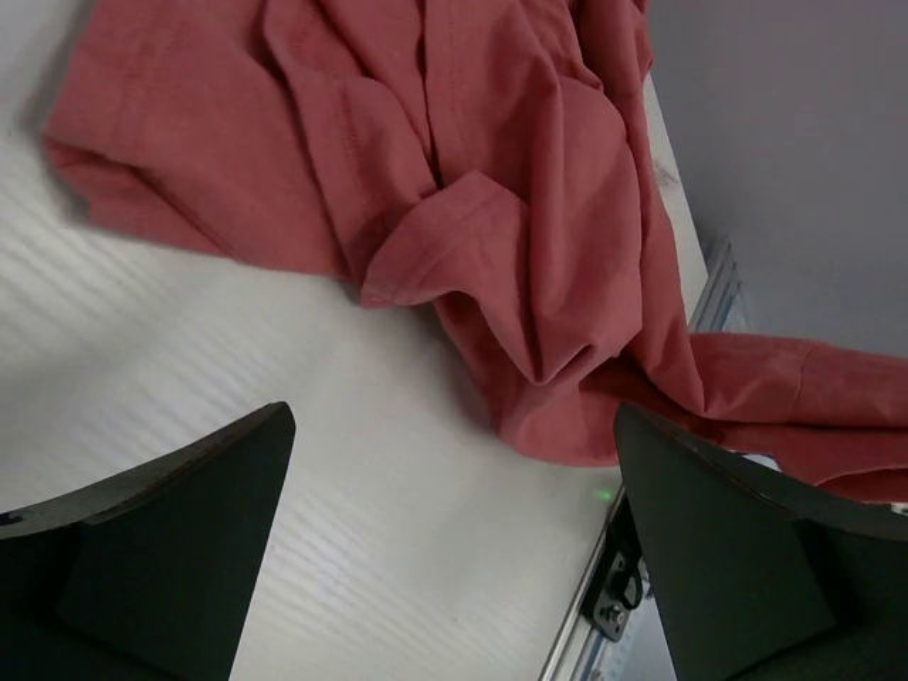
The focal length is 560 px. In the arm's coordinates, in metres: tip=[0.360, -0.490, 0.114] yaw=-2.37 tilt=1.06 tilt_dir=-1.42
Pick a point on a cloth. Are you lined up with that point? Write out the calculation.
Cloth: pixel (440, 152)
Going straight down, the gripper lands at: (277, 378)
Offset right in the image ≈ 0.073 m
Offset up in the image ≈ 0.095 m
Image right, in the arm's axes = (cos(yaw), sin(yaw)) = (cos(-2.37), sin(-2.37)) = (-0.717, -0.697)
Image up, in the arm's axes = (-sin(yaw), cos(yaw)) = (0.697, -0.717)
Move = offset right * image right + offset up * image up = 0.073 * (-0.717, -0.697) + 0.095 * (0.697, -0.717) = (0.014, -0.119) m
Goal = tip + move = (0.360, -0.490) + (0.014, -0.119) = (0.374, -0.609) m
Distance to move = sqrt(0.014^2 + (-0.119)^2) = 0.120 m
Lined up (within 0.02 m)? 0.120 >= 0.02, so no
